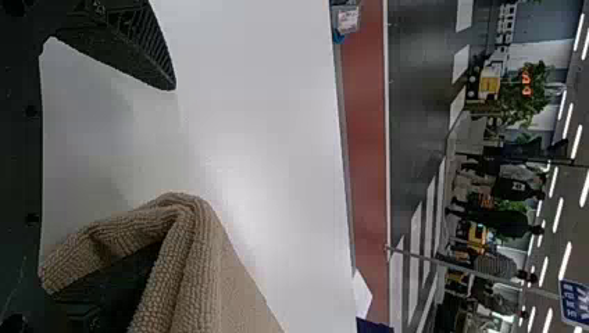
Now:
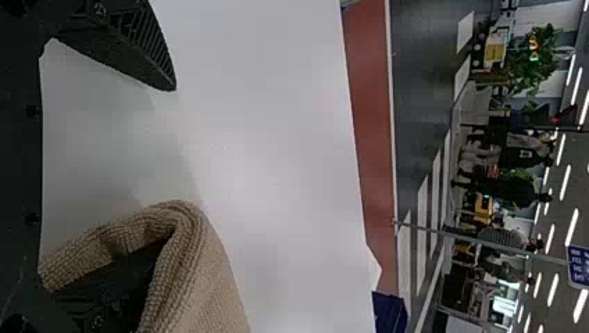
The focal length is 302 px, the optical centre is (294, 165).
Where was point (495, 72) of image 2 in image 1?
[489, 104]
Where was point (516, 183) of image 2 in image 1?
[509, 213]
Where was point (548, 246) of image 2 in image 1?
[541, 279]
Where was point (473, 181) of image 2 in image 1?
[466, 209]
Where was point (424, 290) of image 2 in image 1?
[416, 320]
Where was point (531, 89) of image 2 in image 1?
[524, 121]
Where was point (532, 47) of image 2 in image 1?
[525, 82]
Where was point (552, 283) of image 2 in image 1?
[546, 318]
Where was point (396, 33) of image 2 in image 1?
[394, 62]
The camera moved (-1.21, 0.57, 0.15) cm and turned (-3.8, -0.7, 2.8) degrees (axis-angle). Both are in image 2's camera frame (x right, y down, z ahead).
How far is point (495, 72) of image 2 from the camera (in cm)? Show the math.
Match in image 1: (489, 104)
Lens distortion: small
With the camera's turn undone = (489, 104) rotated by (3.8, 0.7, -2.8) degrees = (494, 72)
Parallax in x = 494 − 495 = -1 px, too small to triangulate
Depth ≈ 663.6 cm
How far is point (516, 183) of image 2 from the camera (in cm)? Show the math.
Match in image 1: (509, 213)
Lens distortion: small
With the camera's turn undone = (509, 213) rotated by (3.8, 0.7, -2.8) degrees = (515, 182)
Parallax in x = 515 − 516 = -1 px, too small to triangulate
Depth ≈ 590.7 cm
